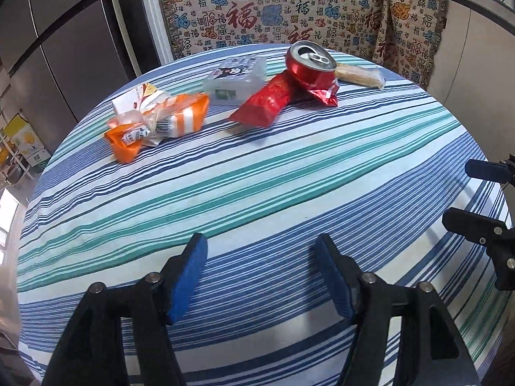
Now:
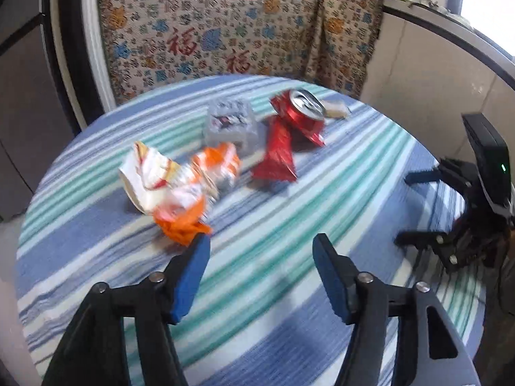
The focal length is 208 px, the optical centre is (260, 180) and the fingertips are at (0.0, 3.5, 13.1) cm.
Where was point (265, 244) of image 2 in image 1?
[210, 186]
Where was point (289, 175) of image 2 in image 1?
[266, 123]
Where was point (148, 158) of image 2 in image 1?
[150, 97]
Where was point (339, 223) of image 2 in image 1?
[309, 184]
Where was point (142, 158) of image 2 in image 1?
[145, 96]
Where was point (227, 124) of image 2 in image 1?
[227, 74]
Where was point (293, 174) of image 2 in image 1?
[271, 121]
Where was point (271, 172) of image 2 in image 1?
[247, 118]
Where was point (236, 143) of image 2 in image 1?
[230, 91]
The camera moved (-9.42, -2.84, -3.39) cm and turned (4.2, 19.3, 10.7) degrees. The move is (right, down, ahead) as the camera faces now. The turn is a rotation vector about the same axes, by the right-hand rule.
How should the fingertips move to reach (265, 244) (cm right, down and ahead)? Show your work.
Match in image 1: (210, 186)
Lens distortion: small
With the camera's turn undone = (210, 186) rotated by (-4.2, -19.3, -10.7) degrees = (130, 222)
Parallax in x = 130 - 265 = -135 px
Pixels from centre = 130 - 260 = -130 px
Depth = (focal length * move right - pixels from centre * move ahead) / parallax = (208 * (-9.42) - (-130) * (-3.39)) / (-135) = (-1959.36 - 440.7) / (-135) = -2400.06 / (-135) = 17.8 cm
Right of the camera ~ 0.5 cm
Down from the camera ~ 5.7 cm
From the fingertips = (right, down, depth) - fingertips = (0.5, 5.7, 17.8) - (0.0, 3.5, 13.1) = (0.5, 2.2, 4.7) cm
Would the fingertips close on that exact spot? no
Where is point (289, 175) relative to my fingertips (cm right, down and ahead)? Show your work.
Match in image 1: (266, 123)
Lens distortion: small
With the camera's turn undone = (266, 123) rotated by (-4.2, -19.3, -10.7) degrees = (185, 143)
Parallax in x = 185 - 289 = -104 px
Pixels from centre = 185 - 260 = -75 px
Depth = (focal length * move right - pixels from centre * move ahead) / parallax = (208 * (-9.42) - (-75) * (-3.39)) / (-104) = (-1959.36 - 254.25) / (-104) = -2213.61 / (-104) = 21.3 cm
Right of the camera = (x - centre x) * depth / focal length = (289 - 260) * 21.3 / 208 = 3.0 cm
Down from the camera = (y - centre y) * depth / focal length = (175 - 180) * 21.3 / 208 = -0.5 cm
From the fingertips = (right, down, depth) - fingertips = (3.0, -0.5, 21.3) - (0.0, 3.5, 13.1) = (3.0, -4.0, 8.2) cm
Would the fingertips close on that exact spot? no
